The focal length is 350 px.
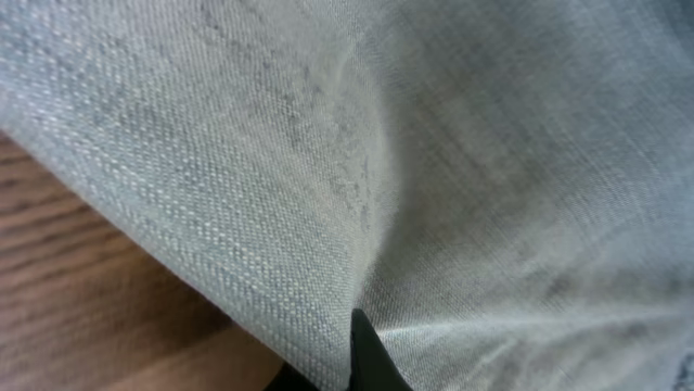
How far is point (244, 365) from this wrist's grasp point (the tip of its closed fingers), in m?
0.032

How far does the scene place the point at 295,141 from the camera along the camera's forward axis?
0.096 m

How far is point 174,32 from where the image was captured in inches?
3.14

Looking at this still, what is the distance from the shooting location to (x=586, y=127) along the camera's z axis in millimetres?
143

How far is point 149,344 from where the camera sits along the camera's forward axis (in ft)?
0.284

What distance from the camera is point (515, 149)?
0.132m

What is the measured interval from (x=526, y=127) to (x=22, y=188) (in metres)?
0.149

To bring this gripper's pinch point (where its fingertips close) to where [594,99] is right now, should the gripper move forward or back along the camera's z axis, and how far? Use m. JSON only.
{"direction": "forward", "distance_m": 0.048}

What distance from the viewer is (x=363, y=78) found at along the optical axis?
103 millimetres

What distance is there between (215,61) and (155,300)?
0.060m

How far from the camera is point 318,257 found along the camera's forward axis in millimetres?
98

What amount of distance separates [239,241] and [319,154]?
0.032 meters

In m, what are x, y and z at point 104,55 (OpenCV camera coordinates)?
(-0.051, -0.029, 0.074)

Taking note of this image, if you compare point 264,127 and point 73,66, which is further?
point 264,127

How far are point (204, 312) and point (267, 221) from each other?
0.029 m

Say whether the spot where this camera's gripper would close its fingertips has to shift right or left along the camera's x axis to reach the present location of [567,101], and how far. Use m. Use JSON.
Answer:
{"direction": "right", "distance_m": 0.089}

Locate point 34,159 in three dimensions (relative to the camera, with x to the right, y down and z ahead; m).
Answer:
(-0.061, -0.007, 0.069)

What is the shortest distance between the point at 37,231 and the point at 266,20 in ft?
0.224

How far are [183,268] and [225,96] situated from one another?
44 millimetres

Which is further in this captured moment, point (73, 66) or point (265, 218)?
point (265, 218)

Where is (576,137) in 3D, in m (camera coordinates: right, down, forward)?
(0.095, -0.023, 0.142)

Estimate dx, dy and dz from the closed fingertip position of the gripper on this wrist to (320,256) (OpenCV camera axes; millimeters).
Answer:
(-6, -17, 4)

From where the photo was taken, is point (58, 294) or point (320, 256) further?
point (320, 256)

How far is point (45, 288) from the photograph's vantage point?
74 millimetres

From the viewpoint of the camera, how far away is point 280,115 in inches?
3.67
